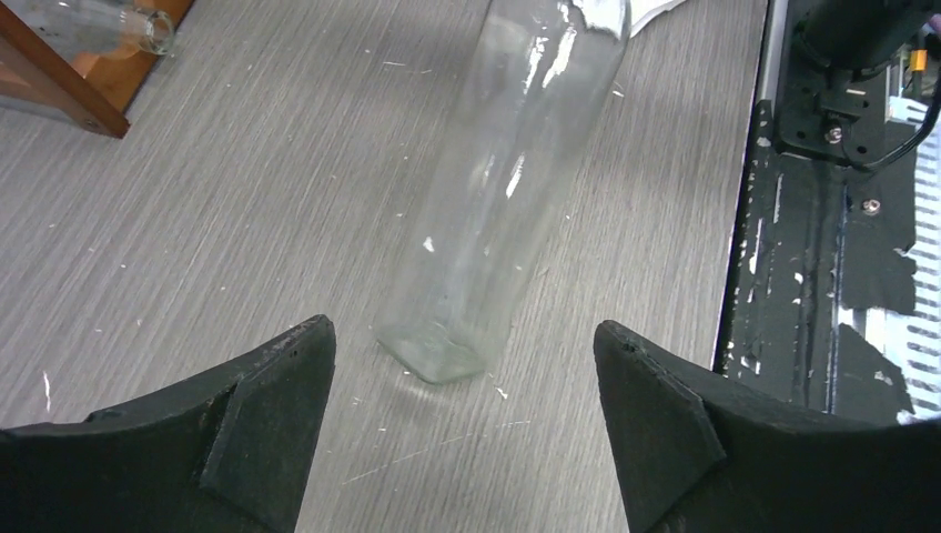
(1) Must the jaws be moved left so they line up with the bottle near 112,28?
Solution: yes
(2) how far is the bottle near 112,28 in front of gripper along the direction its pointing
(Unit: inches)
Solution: 10.4
